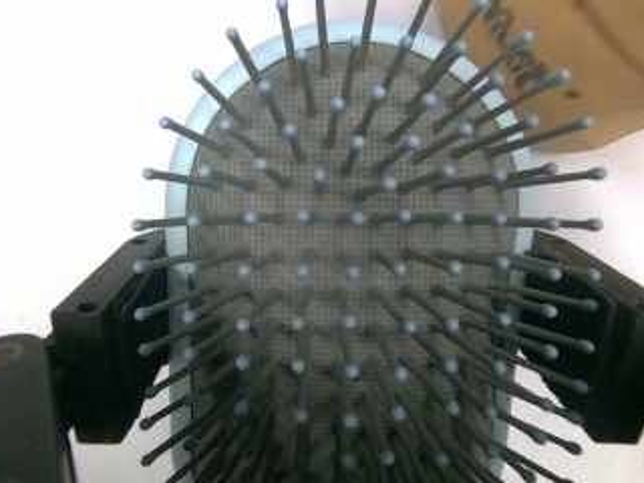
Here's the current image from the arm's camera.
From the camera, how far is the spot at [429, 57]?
About 3.0 in

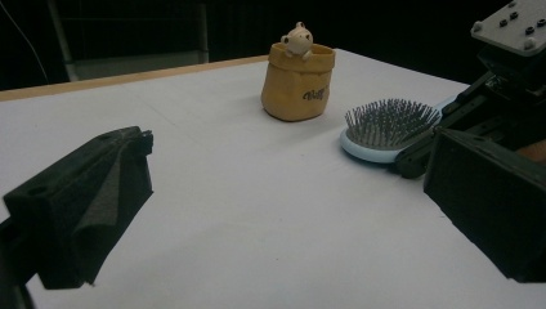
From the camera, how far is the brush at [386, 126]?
About 10.8 in

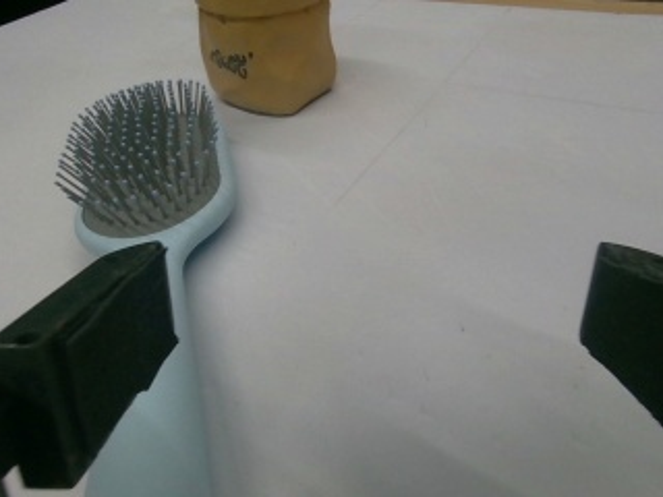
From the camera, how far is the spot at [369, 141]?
About 9.7 in

